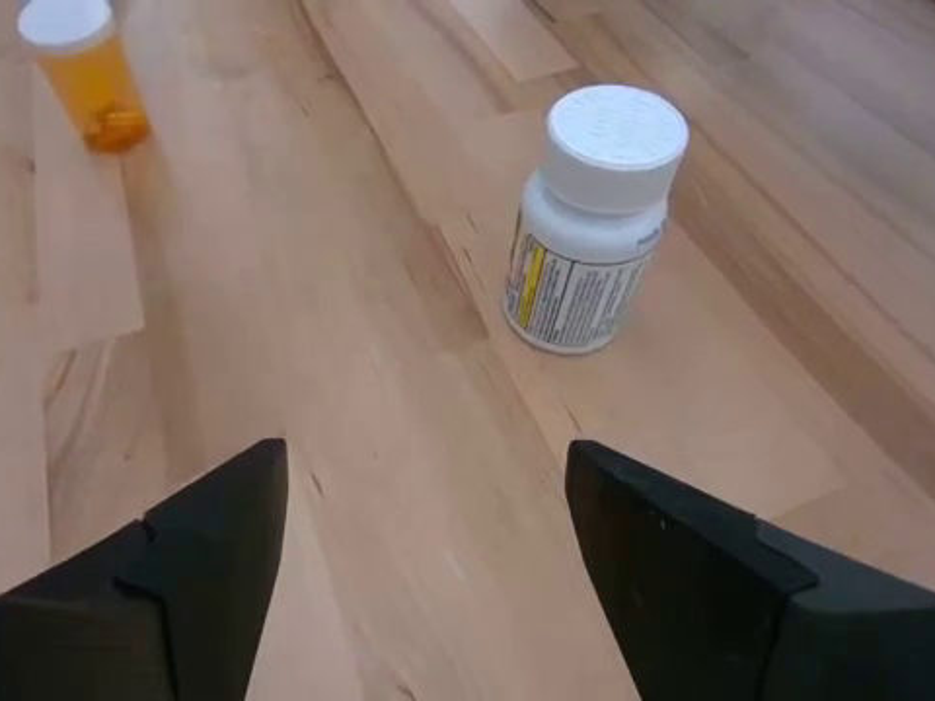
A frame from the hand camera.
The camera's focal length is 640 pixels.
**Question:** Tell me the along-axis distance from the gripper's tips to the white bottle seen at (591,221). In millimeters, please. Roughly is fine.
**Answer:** Estimated 113 millimeters.

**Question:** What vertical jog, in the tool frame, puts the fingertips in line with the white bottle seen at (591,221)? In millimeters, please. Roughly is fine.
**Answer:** Jog 25 millimeters up.

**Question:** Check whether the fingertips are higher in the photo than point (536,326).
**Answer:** No.

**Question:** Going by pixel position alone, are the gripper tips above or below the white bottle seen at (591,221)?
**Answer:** The gripper tips appear below the white bottle seen at (591,221) in the image.

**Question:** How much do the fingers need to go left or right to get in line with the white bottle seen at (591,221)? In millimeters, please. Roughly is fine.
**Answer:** Looks like 59 millimeters right.

